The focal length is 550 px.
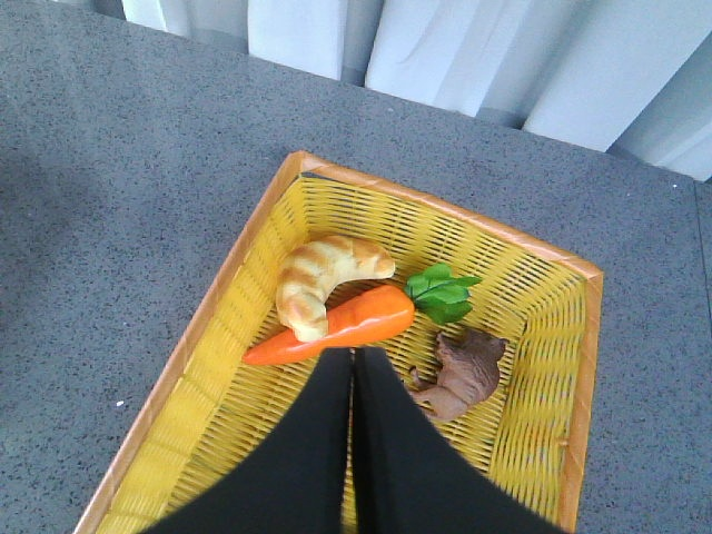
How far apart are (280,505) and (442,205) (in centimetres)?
41.6

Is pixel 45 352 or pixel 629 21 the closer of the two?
pixel 45 352

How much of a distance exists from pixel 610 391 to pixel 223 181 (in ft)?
1.307

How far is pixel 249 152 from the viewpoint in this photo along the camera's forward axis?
0.536 m

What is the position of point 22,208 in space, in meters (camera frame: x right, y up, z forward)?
(-0.282, 0.039, 0.473)

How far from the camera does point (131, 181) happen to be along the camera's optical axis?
501 millimetres

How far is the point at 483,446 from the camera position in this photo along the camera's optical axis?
17.27 inches

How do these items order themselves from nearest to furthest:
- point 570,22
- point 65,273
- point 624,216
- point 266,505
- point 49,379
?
point 266,505, point 49,379, point 65,273, point 570,22, point 624,216

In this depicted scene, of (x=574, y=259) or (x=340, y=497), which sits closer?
(x=340, y=497)

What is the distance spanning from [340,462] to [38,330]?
425mm

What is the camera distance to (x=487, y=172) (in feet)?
1.884

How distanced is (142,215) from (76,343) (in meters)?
0.123

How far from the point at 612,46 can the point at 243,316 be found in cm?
39.6

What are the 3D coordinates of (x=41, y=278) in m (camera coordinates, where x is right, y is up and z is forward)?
(-0.251, -0.020, 0.447)

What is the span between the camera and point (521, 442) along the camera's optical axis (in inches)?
16.77

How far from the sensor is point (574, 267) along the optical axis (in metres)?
0.466

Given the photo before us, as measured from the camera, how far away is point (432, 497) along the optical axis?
0.200ft

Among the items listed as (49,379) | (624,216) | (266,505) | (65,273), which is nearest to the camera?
(266,505)

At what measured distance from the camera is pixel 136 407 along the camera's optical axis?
41.3 cm

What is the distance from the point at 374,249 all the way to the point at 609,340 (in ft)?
0.787

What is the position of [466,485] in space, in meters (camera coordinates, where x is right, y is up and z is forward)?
(0.013, -0.027, 0.063)

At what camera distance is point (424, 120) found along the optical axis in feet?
1.939

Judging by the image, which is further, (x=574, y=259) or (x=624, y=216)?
(x=624, y=216)
